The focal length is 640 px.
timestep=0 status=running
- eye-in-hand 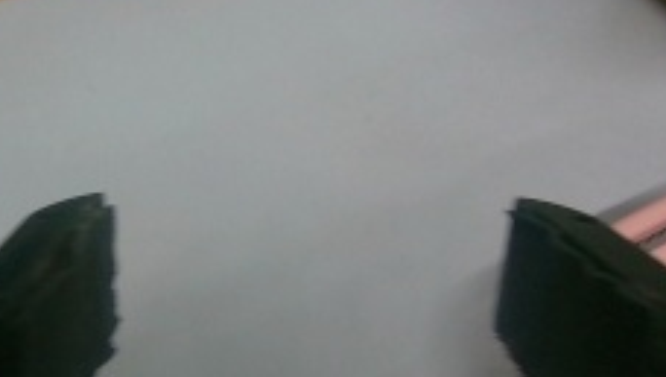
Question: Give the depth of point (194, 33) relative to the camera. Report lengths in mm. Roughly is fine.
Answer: 245

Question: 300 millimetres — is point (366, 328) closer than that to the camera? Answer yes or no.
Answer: yes

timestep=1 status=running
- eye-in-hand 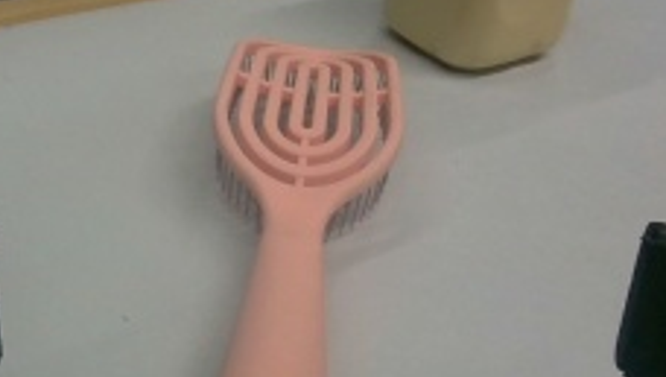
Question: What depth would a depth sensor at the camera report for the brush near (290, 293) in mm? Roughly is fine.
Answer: 179

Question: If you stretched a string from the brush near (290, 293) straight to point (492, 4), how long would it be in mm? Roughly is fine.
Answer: 217

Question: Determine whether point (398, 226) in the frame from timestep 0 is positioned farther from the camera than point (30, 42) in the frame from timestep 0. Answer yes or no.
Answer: no

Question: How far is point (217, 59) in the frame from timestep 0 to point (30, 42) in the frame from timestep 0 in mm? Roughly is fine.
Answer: 75

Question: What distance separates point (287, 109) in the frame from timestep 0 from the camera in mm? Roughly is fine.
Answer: 225

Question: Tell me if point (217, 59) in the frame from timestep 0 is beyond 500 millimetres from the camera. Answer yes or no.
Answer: no

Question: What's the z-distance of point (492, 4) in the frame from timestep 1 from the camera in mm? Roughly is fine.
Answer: 334

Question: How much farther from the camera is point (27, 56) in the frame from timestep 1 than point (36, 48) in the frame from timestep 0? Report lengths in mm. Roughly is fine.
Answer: 99

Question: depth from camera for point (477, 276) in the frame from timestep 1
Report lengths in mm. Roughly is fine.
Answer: 236

